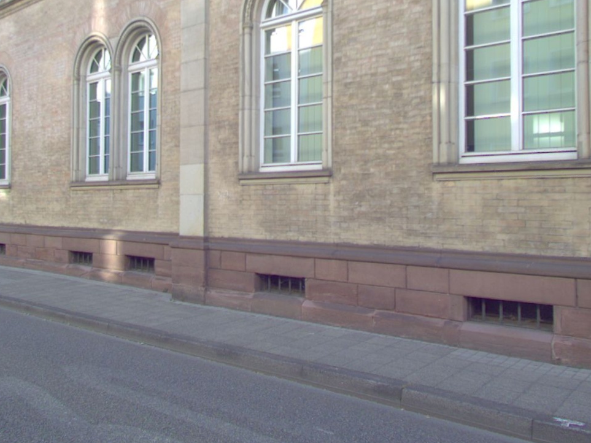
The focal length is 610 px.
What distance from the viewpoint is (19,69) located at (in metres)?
13.0

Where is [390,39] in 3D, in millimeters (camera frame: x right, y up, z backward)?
(1056, 1991, -6901)

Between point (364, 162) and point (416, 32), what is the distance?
4.89ft

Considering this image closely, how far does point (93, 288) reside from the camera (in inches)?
406

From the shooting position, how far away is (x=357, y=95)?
282 inches

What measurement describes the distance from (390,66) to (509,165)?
1.75 m

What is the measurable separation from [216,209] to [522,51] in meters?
4.44

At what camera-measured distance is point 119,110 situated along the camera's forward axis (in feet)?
35.2

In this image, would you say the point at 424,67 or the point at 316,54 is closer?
the point at 424,67

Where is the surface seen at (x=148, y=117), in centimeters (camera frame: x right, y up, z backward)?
(-259, 178, -1048)

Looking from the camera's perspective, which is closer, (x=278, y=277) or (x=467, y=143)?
(x=467, y=143)

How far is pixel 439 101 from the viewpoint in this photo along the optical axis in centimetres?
655

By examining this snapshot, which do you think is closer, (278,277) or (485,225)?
(485,225)

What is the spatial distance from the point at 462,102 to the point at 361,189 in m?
1.44

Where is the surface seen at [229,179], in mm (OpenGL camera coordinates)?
(-930, 572, -8496)

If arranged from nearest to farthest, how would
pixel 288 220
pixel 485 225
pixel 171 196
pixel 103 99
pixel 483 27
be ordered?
pixel 485 225 → pixel 483 27 → pixel 288 220 → pixel 171 196 → pixel 103 99

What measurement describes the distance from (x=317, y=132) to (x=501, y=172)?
8.27 ft

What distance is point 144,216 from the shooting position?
1020cm

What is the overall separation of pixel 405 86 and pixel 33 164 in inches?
353

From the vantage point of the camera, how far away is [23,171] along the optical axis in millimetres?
12910

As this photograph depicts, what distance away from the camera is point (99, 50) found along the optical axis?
37.5ft

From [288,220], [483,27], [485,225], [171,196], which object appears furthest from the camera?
[171,196]

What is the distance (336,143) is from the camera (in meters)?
7.37
